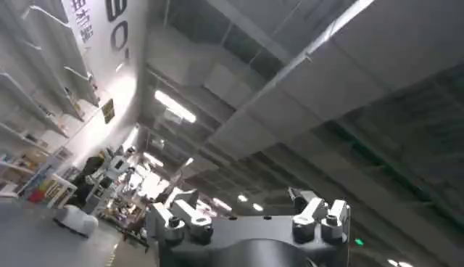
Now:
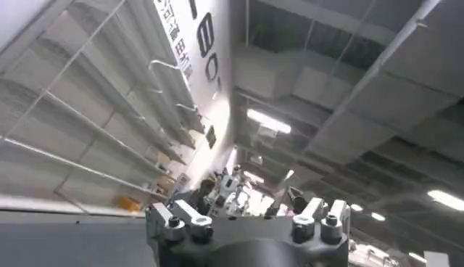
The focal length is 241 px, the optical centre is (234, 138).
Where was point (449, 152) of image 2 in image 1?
[314, 162]
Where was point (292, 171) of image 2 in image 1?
[192, 159]
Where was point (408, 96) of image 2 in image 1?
[293, 112]
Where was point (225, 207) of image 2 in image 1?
[112, 188]
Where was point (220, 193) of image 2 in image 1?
[106, 173]
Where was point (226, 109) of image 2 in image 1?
[132, 84]
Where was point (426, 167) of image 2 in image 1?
[298, 171]
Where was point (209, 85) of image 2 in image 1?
[114, 54]
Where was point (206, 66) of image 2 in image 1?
[112, 32]
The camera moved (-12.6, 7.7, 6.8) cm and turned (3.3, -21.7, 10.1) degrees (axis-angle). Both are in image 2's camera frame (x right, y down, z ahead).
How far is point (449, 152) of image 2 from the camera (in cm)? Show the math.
Same point in image 1: (314, 162)
Lens distortion: small
With the camera's turn undone = (314, 162) rotated by (-3.3, 21.7, -10.1) degrees = (443, 156)
Parallax in x = 443 - 449 = -6 px, too small to triangulate
Estimated depth ≈ 478.4 cm
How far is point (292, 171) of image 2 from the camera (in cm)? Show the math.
Same point in image 1: (192, 159)
Lens distortion: small
With the camera's turn undone = (192, 159) rotated by (-3.3, 21.7, -10.1) degrees = (290, 172)
Parallax in x = 290 - 292 = -2 px, too small to triangulate
Estimated depth ≈ 895.8 cm
